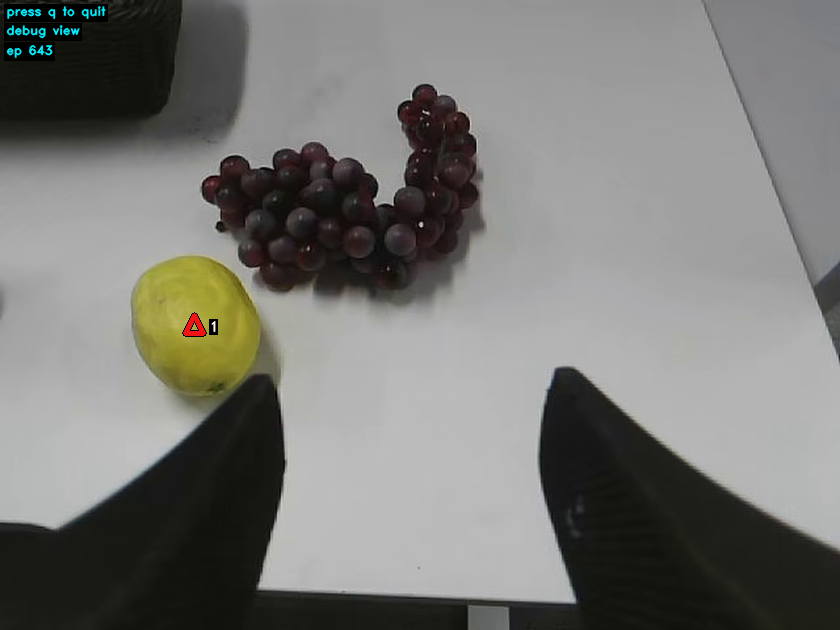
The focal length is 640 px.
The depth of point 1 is 317 mm.
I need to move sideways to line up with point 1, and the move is 105 mm to the left.
